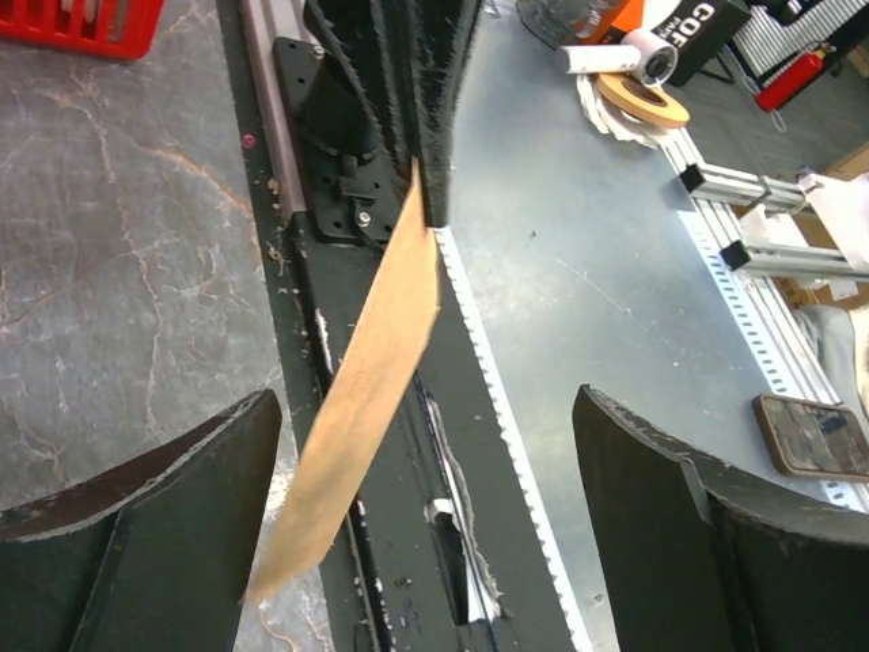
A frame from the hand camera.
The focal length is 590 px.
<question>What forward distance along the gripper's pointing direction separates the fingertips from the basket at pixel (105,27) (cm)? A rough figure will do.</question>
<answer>approximately 30 cm</answer>
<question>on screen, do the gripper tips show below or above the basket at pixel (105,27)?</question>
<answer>below</answer>
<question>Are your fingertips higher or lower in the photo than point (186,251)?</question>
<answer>lower</answer>
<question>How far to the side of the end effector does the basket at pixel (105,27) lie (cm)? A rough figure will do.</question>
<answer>left: 20 cm</answer>
